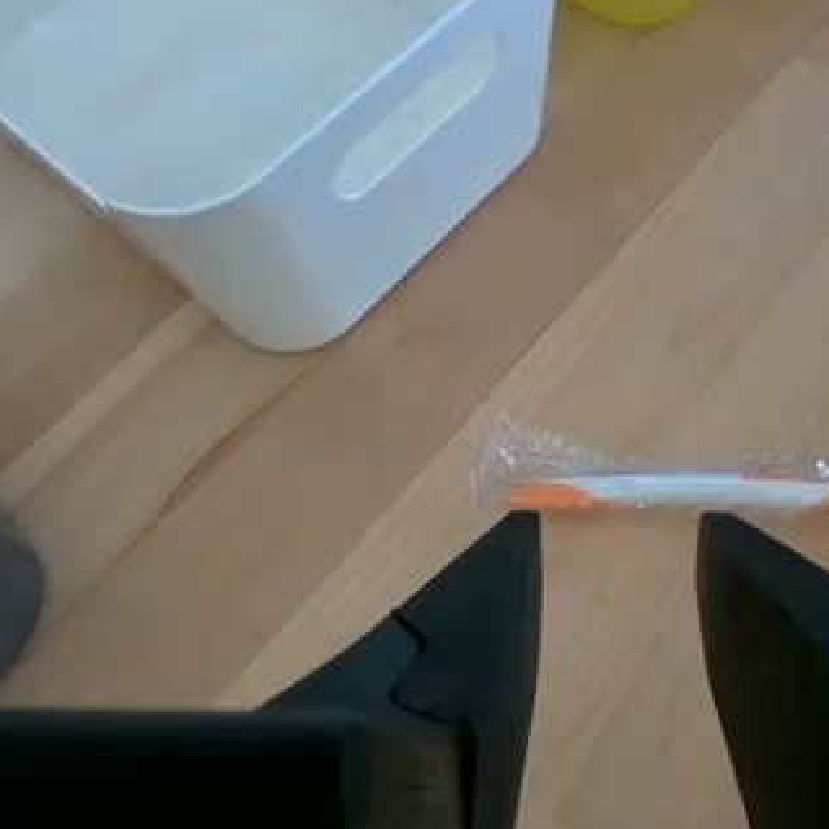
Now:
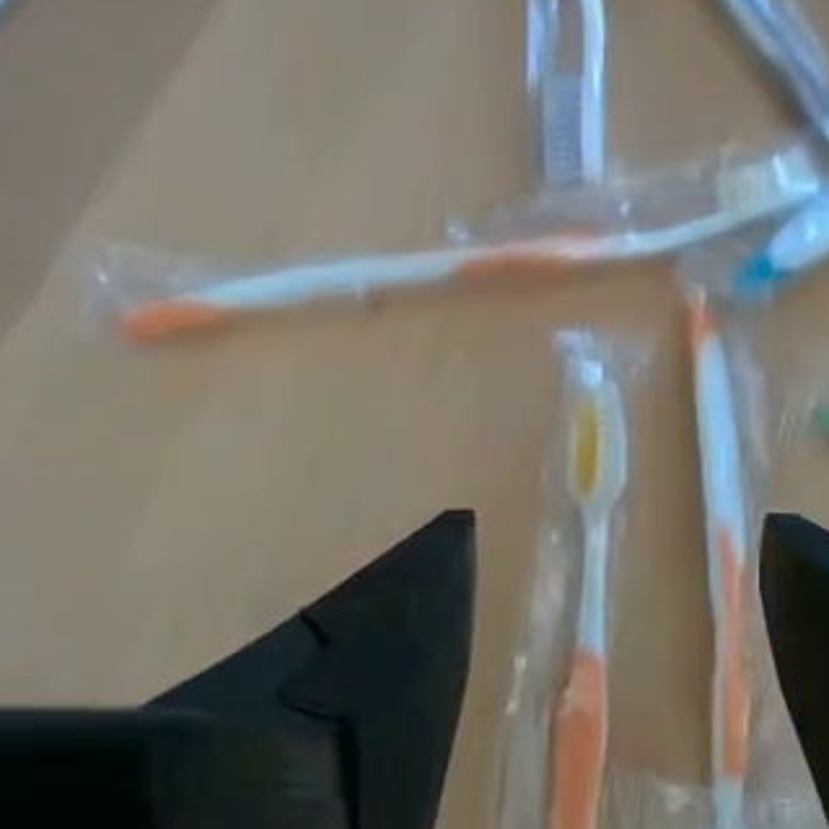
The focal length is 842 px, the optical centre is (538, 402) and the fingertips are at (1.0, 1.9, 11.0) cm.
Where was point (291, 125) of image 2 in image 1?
[680, 345]
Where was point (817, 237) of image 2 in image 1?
out of view
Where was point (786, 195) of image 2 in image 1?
out of view
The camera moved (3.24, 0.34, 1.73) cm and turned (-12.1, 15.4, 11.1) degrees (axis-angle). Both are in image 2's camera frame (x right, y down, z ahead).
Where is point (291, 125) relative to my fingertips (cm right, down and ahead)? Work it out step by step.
In image 1: (680, 345)
Lens distortion: small
Corrected for the turn = (680, 345) rotated by (12.1, -15.4, -11.1) degrees = (422, 157)
Disparity in x = 422 − 291 = 131 px
Pixels from centre = 422 − 538 = -116 px
Depth = (focal length × move right − pixels from centre × move ahead) ÷ disparity = (842 × 3.24 − (-116) × 1.73) ÷ 131 = (2728.08 − (-200.68)) ÷ 131 = 2928.76 ÷ 131 = 22.4 cm
Right of the camera = (x − centre x) × depth ÷ focal length = (291 − 538) × 22.4 ÷ 842 = -6.6 cm
Down from the camera = (y − centre y) × depth ÷ focal length = (125 − 402) × 22.4 ÷ 842 = -7.4 cm
Offset = (right, down, depth) − fingertips = (-6.6, -7.4, 22.4) − (1.0, 1.9, 11.0) = (-7.6, -9.3, 11.4) cm
Is that point where the fingertips would close? no
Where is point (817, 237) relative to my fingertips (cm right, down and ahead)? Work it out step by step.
In image 1: out of view, so can't triangulate
Depth by eye ≈ 21.9 cm
Right of the camera = (x − centre x) × depth ÷ focal length = (817 − 538) × 21.9 ÷ 842 = 7.3 cm
Down from the camera = (y − centre y) × depth ÷ focal length = (237 − 402) × 21.9 ÷ 842 = -4.3 cm
Offset = (right, down, depth) − fingertips = (7.3, -4.3, 21.9) − (1.0, 1.9, 11.0) = (6.3, -6.2, 10.9) cm
Is that point where the fingertips would close? no
